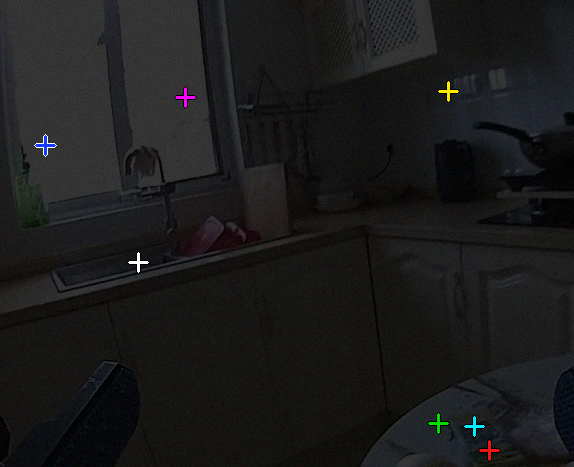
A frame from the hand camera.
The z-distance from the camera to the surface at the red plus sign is 42.2 cm.
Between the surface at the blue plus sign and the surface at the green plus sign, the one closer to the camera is the surface at the green plus sign.
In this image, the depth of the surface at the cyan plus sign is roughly 47.3 cm.
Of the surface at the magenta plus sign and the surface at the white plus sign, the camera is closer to the surface at the white plus sign.
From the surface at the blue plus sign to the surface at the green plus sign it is 175.3 cm.
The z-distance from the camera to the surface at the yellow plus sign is 192.3 cm.
